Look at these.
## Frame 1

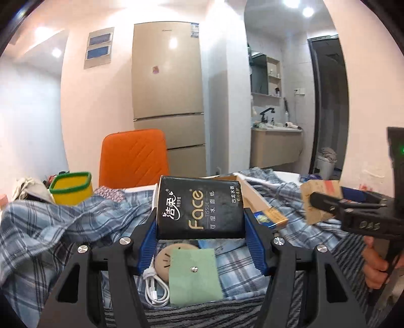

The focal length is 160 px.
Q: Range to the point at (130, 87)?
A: 1.295 m
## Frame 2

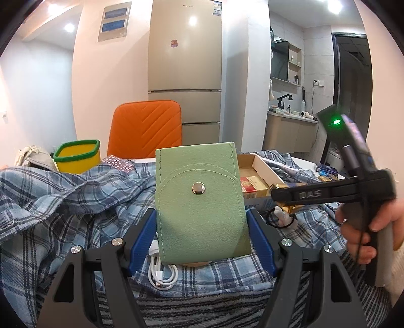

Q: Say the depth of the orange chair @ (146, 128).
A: 0.634 m
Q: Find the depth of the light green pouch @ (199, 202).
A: 0.113 m
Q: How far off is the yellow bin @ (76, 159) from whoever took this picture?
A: 0.286 m
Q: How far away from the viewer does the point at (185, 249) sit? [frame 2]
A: 0.103 m
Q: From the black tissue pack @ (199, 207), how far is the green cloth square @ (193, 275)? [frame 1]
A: 0.146 m
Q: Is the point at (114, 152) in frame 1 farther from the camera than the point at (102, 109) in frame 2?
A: no
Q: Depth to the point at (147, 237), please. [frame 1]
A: 0.077 m
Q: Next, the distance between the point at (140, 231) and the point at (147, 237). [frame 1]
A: 0.007 m
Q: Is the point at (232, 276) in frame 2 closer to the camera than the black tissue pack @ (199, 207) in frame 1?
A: no
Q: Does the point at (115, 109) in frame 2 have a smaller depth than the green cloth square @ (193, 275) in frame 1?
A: no
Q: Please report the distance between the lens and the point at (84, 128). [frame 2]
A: 1.301 m
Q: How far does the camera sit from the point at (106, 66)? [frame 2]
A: 1.070 m
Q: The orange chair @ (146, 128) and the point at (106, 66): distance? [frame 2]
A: 1.208 m
